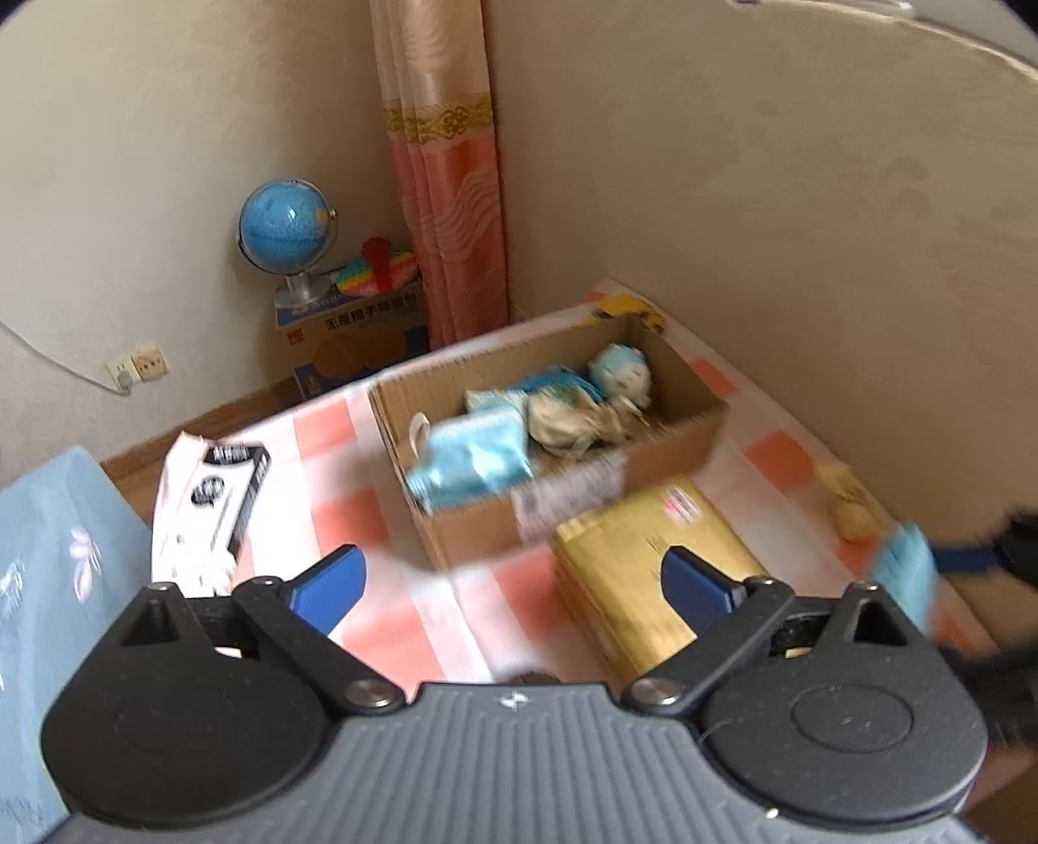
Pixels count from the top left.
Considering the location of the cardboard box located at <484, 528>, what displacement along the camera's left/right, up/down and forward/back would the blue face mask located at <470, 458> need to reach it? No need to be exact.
right by 1 centimeter; down by 4 centimeters; back by 1 centimeter
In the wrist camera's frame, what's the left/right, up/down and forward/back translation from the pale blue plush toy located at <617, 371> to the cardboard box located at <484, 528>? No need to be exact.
left by 10 centimeters; down by 11 centimeters; back by 9 centimeters
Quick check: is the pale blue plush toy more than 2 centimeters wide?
yes
